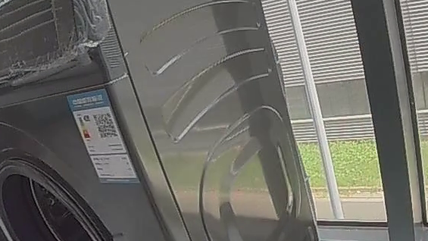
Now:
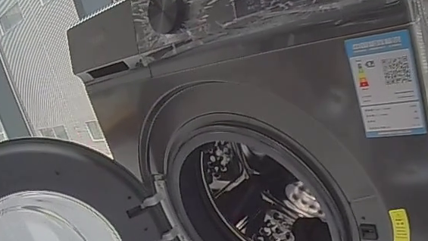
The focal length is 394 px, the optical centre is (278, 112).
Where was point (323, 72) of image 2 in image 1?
[60, 122]
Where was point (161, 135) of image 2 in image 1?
out of view
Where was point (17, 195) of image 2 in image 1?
out of view
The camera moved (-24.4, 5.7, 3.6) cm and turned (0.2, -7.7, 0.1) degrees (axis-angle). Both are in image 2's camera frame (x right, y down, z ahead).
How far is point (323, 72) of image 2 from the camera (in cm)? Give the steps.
Same point in image 1: (60, 122)
Lens distortion: too large to triangulate
Depth ≈ 42.0 cm
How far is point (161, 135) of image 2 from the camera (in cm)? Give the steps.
Same point in image 1: out of view, so can't triangulate
Depth ≈ 61.8 cm
